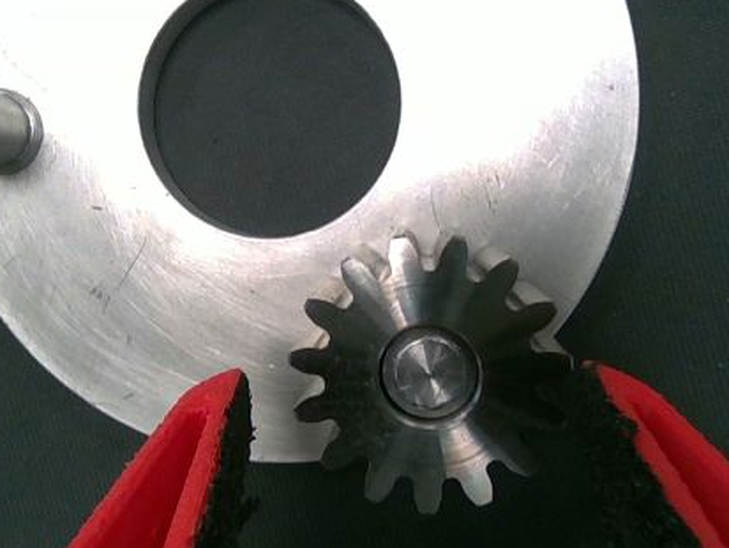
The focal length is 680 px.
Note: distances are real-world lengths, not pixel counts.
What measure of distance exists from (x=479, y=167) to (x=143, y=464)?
7.6 cm

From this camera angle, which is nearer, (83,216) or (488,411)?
(488,411)

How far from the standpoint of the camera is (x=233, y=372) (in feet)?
0.311

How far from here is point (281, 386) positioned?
128mm

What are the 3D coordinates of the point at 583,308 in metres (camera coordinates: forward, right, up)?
(0.129, 0.041, -0.006)

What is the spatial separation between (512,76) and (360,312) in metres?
0.053

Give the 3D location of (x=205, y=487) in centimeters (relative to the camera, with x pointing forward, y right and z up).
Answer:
(7.1, -1.6, -2.2)

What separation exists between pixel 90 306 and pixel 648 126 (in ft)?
0.362

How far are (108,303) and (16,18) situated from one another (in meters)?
0.057

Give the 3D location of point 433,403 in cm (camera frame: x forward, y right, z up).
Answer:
(9.6, 0.9, -1.8)

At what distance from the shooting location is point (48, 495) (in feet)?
0.459

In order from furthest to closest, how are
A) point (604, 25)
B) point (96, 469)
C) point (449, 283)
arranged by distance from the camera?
point (96, 469) > point (604, 25) > point (449, 283)

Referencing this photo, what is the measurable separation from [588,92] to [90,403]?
108 millimetres

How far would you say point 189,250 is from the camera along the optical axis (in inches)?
5.02

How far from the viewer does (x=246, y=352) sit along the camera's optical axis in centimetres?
12.8

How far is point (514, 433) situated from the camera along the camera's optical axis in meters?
0.096

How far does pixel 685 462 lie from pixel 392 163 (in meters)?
0.069

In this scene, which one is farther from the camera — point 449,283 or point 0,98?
point 0,98

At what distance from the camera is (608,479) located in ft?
0.277

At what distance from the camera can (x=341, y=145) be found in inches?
5.09

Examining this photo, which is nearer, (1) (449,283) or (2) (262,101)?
(1) (449,283)

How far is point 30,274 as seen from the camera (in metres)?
0.129

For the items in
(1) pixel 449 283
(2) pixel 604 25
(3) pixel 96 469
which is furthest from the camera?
(3) pixel 96 469
